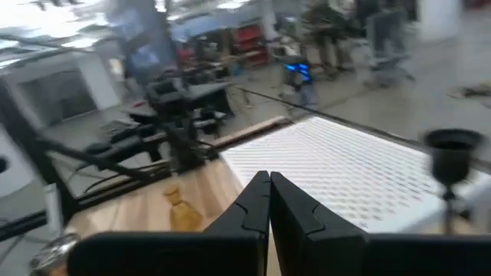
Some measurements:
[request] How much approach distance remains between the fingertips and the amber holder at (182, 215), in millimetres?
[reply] About 330 millimetres along the axis.
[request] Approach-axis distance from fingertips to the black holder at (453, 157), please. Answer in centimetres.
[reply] 4.7 centimetres from the fingertips.
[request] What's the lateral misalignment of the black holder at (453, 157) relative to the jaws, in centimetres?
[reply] Probably 12.0 centimetres right.
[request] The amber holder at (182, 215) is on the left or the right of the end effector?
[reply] It's left for the amber holder at (182, 215).
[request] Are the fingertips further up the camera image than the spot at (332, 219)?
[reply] Yes.
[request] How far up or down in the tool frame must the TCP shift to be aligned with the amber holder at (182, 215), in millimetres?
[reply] Move 268 millimetres down.
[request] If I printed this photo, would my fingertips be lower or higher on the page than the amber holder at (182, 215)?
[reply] In the photo, the fingertips appear higher than the amber holder at (182, 215).
